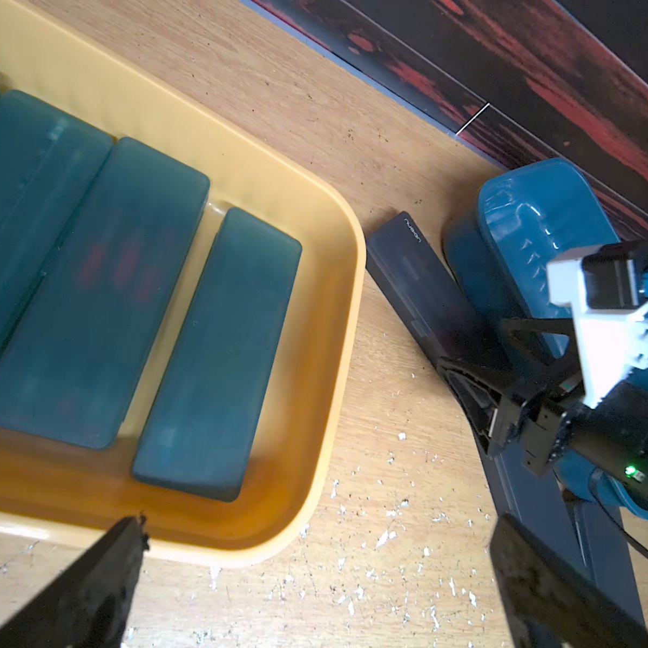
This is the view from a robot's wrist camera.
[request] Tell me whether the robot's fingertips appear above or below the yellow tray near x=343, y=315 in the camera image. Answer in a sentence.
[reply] The robot's fingertips appear below the yellow tray near x=343, y=315 in the camera image.
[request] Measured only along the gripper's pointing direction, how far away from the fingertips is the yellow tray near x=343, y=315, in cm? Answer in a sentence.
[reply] The axial distance from the jaws to the yellow tray near x=343, y=315 is 18cm.
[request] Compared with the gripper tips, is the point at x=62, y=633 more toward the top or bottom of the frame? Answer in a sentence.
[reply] The point at x=62, y=633 is nearer the bottom of the frame than the gripper tips.
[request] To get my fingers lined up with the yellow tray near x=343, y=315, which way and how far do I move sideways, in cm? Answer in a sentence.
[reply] Taken left-right from the claw, the yellow tray near x=343, y=315 is located 3cm right.
